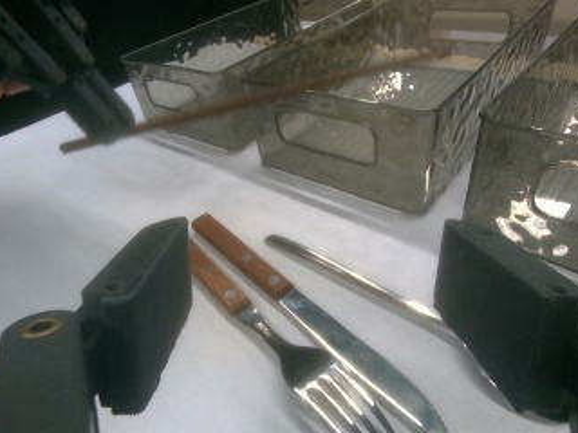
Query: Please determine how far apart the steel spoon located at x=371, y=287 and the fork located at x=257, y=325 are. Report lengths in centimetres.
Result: About 6.8 centimetres.
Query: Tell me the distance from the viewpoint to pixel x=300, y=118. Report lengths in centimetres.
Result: About 28.2 centimetres.
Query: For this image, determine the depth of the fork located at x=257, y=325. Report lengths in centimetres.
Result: About 21.0 centimetres.
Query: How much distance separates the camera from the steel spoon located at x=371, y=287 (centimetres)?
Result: About 22.5 centimetres.
